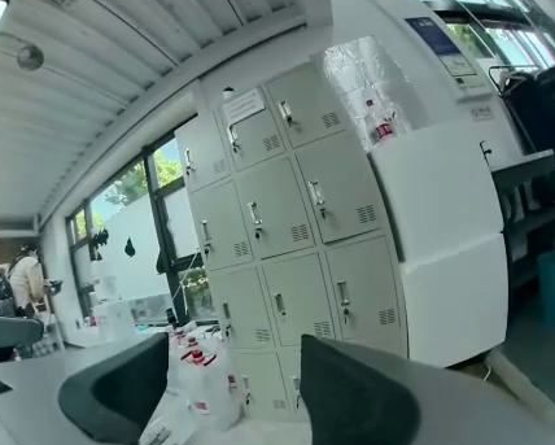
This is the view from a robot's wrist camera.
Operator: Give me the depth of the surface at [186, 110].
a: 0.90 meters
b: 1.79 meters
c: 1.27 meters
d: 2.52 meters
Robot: b
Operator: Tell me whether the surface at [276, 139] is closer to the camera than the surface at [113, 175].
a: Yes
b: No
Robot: a
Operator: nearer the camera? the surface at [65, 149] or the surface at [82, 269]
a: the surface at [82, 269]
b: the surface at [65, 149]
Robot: b
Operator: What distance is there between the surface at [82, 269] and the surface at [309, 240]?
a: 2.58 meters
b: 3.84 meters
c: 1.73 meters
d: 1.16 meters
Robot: b
